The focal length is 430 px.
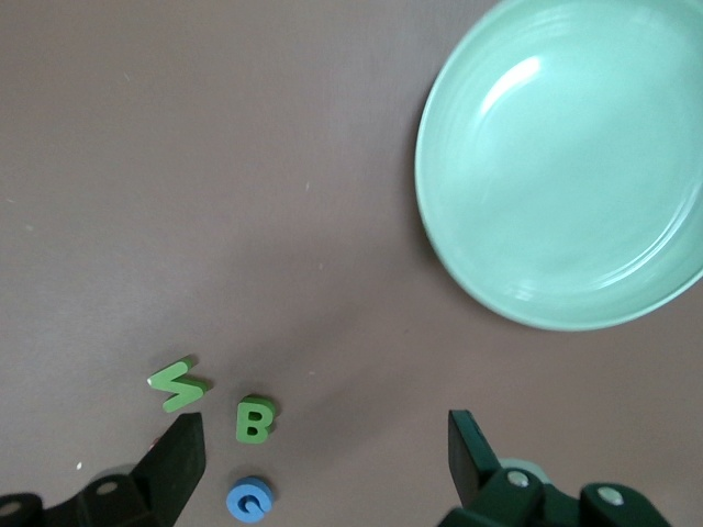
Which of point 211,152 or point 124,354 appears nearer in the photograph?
point 211,152

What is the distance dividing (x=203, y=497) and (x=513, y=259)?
28.4 centimetres

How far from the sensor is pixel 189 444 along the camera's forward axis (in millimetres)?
138

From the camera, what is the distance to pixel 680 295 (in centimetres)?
28.2

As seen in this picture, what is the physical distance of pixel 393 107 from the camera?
0.859 ft

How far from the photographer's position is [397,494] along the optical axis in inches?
12.39

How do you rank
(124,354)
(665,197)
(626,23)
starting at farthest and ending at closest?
(124,354)
(665,197)
(626,23)

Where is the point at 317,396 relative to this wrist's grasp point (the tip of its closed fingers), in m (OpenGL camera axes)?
(-0.015, -0.033, -0.137)

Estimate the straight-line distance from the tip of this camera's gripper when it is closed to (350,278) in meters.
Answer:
0.130

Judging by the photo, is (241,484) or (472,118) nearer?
(472,118)

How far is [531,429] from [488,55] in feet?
0.825

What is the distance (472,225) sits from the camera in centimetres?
26.7

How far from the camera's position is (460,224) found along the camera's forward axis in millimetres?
264

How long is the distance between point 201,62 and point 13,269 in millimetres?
190

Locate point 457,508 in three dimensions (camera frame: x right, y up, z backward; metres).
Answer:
(0.022, -0.051, -0.088)

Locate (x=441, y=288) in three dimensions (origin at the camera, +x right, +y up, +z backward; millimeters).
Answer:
(58, -15, -283)

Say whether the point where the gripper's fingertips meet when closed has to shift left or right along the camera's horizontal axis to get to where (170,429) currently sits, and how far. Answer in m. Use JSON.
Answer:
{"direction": "left", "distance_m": 0.047}

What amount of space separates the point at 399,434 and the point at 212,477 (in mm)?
143

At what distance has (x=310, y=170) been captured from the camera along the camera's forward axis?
27.0 cm

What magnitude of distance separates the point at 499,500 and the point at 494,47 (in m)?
0.237

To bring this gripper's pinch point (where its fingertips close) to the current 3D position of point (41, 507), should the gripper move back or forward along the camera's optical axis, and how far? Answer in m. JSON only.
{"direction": "back", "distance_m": 0.060}

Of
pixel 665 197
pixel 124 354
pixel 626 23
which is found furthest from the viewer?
pixel 124 354

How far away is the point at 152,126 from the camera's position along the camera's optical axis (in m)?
0.267

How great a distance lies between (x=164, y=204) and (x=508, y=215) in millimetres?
221

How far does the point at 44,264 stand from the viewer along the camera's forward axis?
28.5 centimetres

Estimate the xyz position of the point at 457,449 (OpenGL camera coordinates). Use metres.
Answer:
(0.033, -0.059, -0.135)

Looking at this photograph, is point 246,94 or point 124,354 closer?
point 246,94
